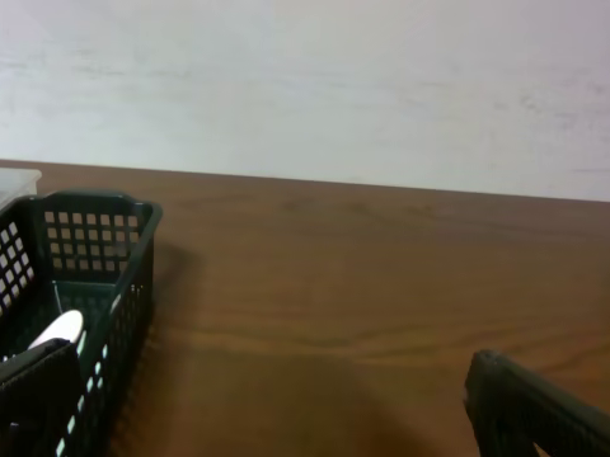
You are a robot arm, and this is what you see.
- Tell me the distance from the viewpoint to pixel (46, 56). Measure in centimeters.
- approx. 50.5 cm
- Guess how far pixel (508, 381) is from the lens. Measure in centimeters.
- approx. 8.3 cm
- Distance of pixel (371, 64) from the lens, in centimeters?
- approx. 52.4 cm
